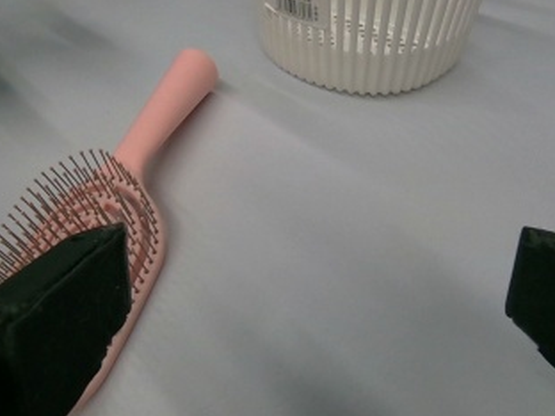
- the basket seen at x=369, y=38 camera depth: 0.212 m
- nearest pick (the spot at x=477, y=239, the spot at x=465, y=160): the spot at x=477, y=239
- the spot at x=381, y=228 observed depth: 0.185 m
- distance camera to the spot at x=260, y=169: 0.215 m
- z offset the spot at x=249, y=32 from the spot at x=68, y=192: 0.108 m
